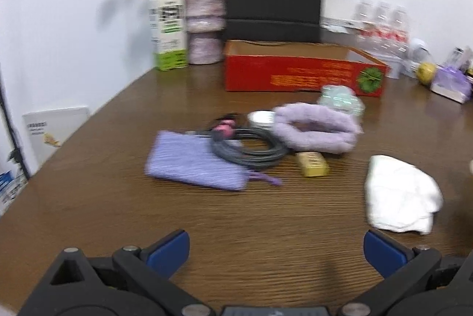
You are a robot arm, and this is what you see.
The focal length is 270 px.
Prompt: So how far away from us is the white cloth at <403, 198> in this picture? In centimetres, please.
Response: I'd estimate 24.5 cm.

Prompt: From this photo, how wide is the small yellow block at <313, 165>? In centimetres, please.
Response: My estimate is 2.9 cm.

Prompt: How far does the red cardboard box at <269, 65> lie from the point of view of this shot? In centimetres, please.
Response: 48.7 cm, roughly.

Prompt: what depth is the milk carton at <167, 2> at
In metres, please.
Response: Approximately 0.569 m.

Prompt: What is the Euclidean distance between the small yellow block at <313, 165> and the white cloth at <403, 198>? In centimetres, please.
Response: 9.9 cm

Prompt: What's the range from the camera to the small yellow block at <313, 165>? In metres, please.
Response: Close to 0.285 m.

